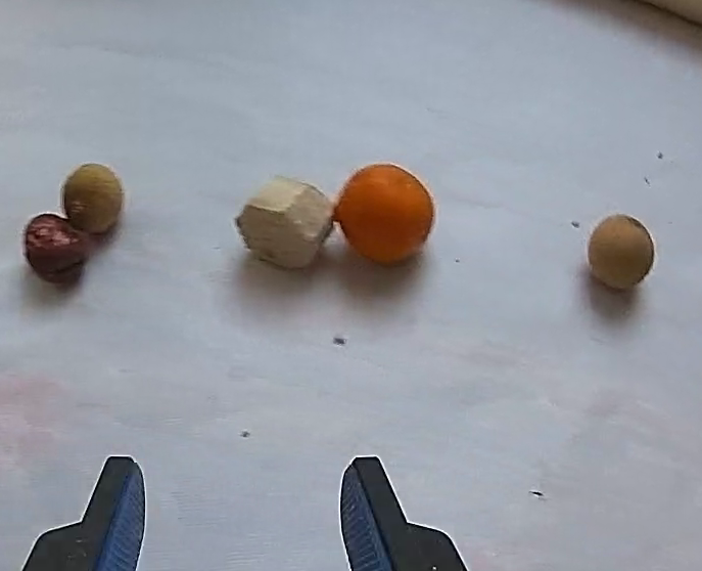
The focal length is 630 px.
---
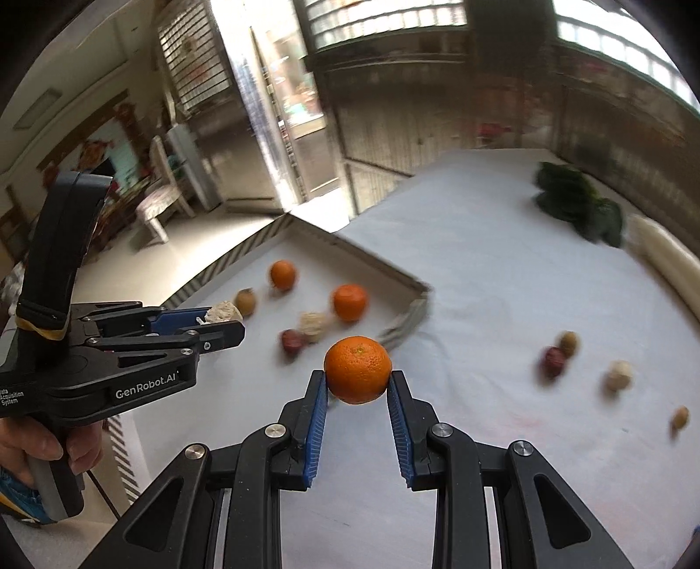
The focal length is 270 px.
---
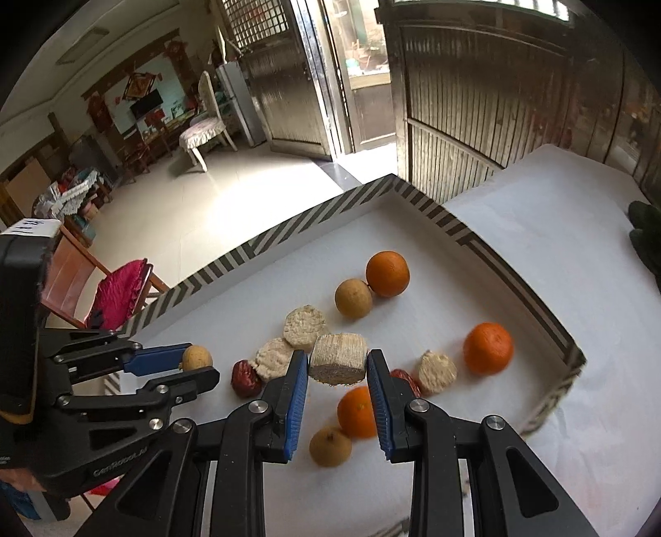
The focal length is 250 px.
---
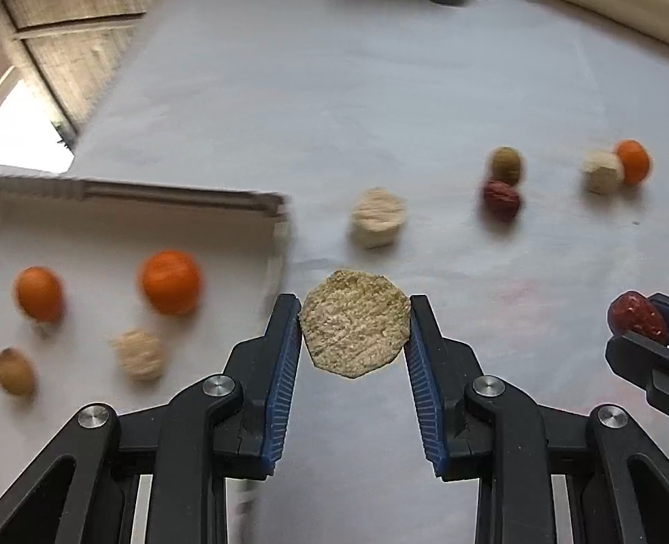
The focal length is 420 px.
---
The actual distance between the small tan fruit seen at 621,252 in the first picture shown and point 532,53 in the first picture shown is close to 5 in.
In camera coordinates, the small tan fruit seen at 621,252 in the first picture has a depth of 8 in.
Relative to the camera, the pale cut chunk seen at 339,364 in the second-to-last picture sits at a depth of 4 in.
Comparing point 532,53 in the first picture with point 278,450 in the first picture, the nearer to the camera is point 278,450 in the first picture.
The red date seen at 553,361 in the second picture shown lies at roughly 7 in from the camera.
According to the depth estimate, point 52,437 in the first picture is 7 in from the camera.
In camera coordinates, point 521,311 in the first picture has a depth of 8 in.
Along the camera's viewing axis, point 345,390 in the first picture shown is 7 in out.
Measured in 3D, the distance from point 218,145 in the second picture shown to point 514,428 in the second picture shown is 93 in.
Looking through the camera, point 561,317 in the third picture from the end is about 8 in away.
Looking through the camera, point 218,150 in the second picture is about 67 in away.
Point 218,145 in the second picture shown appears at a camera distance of 65 in.
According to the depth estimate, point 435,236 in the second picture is 12 in from the camera.
